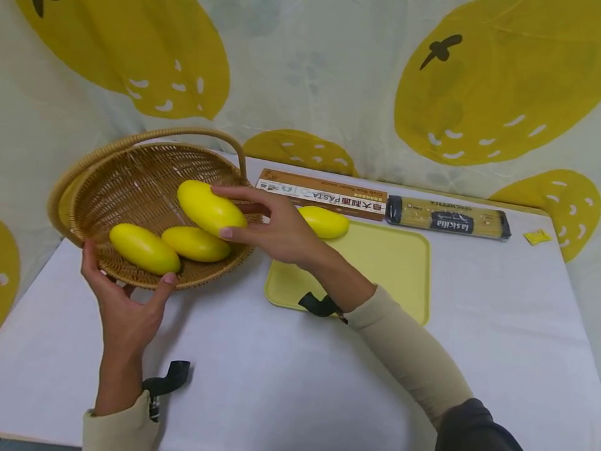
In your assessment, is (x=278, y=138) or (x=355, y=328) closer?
(x=355, y=328)

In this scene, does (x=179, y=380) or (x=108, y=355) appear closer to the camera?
(x=108, y=355)

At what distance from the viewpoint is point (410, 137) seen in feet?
1.828

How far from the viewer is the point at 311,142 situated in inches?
24.67

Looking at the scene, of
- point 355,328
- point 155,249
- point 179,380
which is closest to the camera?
point 355,328

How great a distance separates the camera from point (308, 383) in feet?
1.475

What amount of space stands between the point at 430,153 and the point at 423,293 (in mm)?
313

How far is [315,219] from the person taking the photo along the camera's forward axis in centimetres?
58.3

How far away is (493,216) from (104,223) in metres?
0.752

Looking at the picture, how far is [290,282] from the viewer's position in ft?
1.760

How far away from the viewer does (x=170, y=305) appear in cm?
54.2

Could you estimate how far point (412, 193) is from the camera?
0.648m

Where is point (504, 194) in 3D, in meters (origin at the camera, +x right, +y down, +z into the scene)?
(0.475, -0.081, 0.638)

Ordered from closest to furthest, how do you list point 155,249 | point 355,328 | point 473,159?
point 355,328 < point 155,249 < point 473,159

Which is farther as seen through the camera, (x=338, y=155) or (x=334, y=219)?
(x=338, y=155)

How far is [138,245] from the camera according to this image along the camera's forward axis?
490mm

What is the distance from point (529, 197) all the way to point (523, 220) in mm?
63

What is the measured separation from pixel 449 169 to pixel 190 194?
0.515m

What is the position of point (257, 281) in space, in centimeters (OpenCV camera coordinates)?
(-7.8, 11.5, 55.2)

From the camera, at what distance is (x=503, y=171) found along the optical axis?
0.582 meters

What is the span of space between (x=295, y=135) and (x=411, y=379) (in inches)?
20.35

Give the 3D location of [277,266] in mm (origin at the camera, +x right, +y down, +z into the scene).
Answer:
(-42, 85, 554)

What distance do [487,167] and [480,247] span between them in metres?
0.188
